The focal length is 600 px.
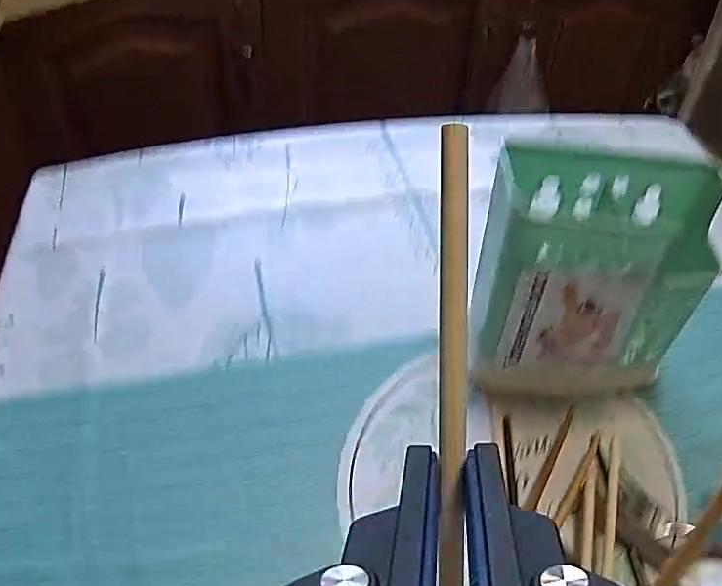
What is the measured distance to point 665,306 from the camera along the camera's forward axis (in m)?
0.30

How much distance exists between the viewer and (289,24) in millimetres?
757

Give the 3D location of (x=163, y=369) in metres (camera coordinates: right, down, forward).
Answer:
(-0.128, 0.048, 0.372)

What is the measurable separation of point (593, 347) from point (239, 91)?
66.2 centimetres

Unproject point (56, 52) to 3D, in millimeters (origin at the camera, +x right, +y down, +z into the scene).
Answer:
(-416, -319, 685)

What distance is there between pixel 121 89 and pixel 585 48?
2.371 feet

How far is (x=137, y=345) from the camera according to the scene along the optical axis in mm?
384

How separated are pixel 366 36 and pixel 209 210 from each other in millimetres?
461

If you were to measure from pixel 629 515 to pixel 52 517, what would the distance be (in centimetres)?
33.8

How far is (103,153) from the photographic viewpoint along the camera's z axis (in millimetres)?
821

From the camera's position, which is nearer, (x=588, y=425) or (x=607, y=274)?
(x=607, y=274)

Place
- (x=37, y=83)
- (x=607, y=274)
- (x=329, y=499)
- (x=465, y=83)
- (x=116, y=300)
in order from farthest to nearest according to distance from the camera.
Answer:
(x=465, y=83) → (x=37, y=83) → (x=116, y=300) → (x=329, y=499) → (x=607, y=274)

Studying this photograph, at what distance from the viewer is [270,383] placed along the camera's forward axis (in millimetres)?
366

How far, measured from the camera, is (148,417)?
0.35 metres

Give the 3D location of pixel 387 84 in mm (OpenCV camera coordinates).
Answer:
(34, -313, 865)

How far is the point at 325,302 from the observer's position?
40.8cm

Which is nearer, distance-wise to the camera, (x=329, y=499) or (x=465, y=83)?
(x=329, y=499)

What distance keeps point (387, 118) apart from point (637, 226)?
0.71 meters

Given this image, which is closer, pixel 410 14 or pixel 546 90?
pixel 410 14

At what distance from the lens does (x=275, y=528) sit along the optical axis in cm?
30.6

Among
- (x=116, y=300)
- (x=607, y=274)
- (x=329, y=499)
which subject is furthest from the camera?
(x=116, y=300)

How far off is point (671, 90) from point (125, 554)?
1109mm

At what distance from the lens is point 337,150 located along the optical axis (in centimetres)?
51.6
